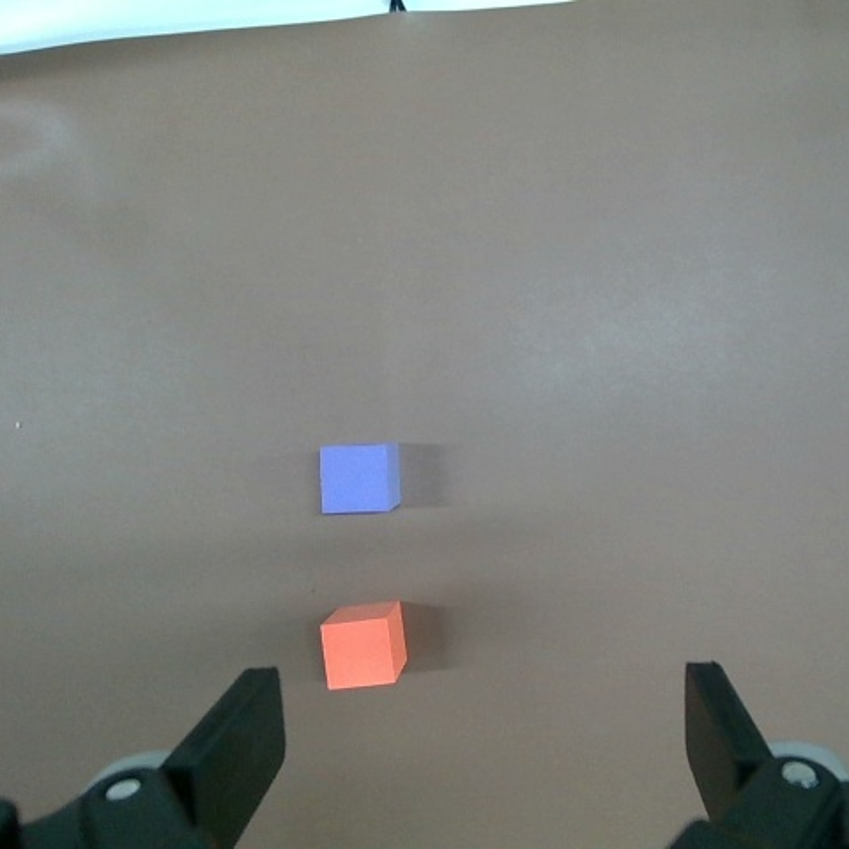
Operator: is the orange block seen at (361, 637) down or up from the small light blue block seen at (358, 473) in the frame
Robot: Down.
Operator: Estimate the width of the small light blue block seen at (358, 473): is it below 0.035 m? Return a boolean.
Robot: False
